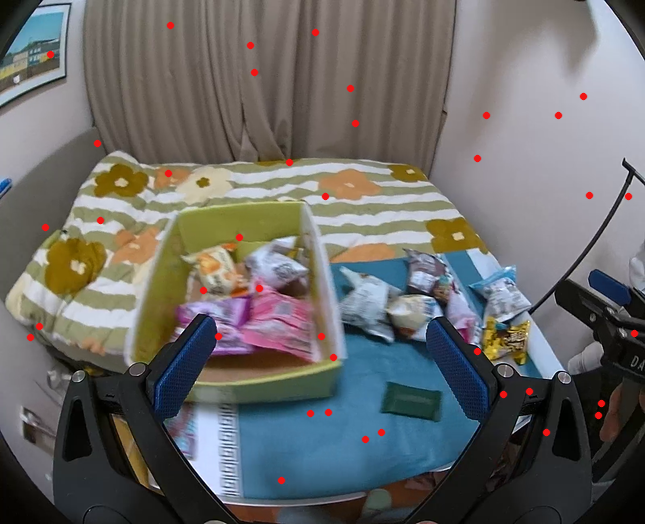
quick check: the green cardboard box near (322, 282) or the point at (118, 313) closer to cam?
the green cardboard box near (322, 282)
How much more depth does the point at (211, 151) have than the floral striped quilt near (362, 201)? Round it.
around 20 centimeters
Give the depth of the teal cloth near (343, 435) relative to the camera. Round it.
around 25 centimeters
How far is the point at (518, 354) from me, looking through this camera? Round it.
around 30 centimeters
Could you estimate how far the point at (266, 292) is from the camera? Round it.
around 33 centimeters
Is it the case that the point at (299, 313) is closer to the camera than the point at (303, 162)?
yes
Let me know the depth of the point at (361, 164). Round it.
around 126 centimeters
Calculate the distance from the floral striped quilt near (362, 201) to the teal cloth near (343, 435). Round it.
around 89 centimeters
